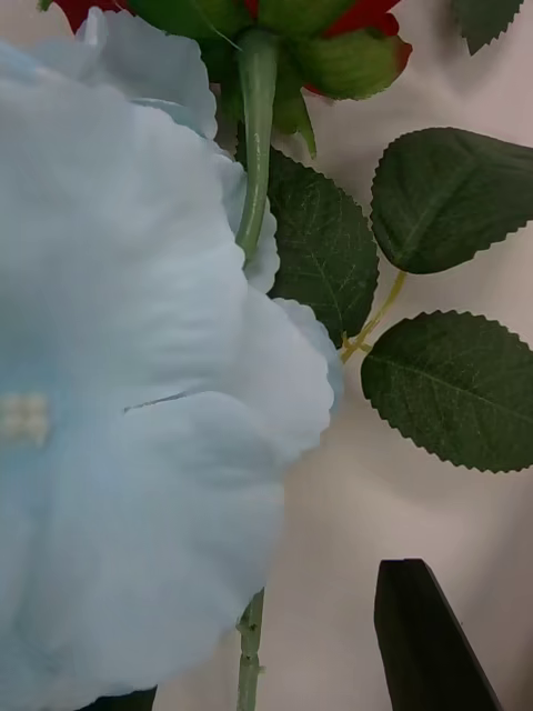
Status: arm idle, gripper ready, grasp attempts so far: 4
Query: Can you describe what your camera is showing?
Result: A large pale blue artificial flower fills the left side, with a red flower at the top, green stems and dark green leaves on a pale surface, and dark gripper tips at the bottom edge.
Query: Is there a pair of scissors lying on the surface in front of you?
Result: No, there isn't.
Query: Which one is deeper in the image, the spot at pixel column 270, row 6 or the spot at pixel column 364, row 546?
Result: The spot at pixel column 364, row 546.
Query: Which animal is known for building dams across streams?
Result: Beavers are known for building dams across streams.
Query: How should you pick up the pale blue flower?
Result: Gently by its stem, without crushing the petals.
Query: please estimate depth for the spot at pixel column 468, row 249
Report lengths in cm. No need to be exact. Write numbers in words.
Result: Ten centimetres.
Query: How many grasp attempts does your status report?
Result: The status reports 4 grasp attempts so far.
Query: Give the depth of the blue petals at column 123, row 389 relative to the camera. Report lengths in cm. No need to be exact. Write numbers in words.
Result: Five centimetres.
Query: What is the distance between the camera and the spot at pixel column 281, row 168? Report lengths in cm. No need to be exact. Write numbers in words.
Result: Eleven centimetres.
